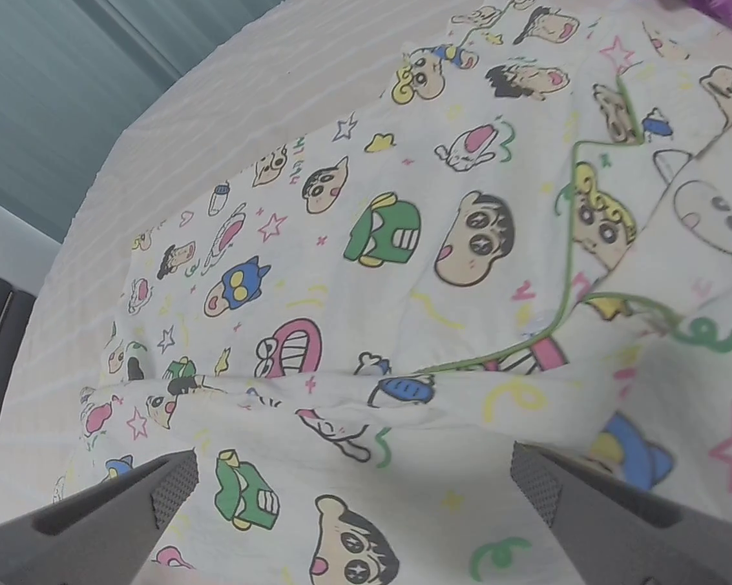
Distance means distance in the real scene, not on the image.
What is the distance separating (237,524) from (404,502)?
0.09 metres

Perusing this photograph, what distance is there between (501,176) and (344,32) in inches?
16.20

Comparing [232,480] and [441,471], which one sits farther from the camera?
[232,480]

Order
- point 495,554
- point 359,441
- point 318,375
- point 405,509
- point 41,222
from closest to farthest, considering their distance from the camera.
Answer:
point 495,554 → point 405,509 → point 359,441 → point 318,375 → point 41,222

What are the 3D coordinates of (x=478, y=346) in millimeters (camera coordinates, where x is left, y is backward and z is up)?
(-45, -130, -21)

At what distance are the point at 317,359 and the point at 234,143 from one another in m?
0.34

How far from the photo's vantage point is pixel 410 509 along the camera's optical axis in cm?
11.4

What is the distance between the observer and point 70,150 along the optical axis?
1.32 meters

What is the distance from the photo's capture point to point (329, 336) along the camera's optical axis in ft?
0.58

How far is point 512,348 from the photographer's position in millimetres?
123

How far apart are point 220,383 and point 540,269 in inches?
7.05

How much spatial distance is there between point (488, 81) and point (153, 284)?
35.9cm

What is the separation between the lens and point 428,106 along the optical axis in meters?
0.23

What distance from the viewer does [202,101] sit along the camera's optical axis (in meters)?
0.60

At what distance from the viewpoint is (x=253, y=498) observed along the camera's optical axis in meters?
0.14

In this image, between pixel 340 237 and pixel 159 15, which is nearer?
pixel 340 237

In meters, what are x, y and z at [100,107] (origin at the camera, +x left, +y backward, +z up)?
(1.285, -1.205, 0.908)

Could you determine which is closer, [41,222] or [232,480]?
[232,480]

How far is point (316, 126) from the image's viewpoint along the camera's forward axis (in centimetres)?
30.0

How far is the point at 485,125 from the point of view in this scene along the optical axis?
19.0 cm

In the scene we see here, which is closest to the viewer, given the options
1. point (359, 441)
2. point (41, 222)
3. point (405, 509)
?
point (405, 509)

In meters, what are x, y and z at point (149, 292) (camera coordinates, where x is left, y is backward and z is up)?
(0.226, -0.309, 0.000)

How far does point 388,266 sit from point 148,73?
1.70 m
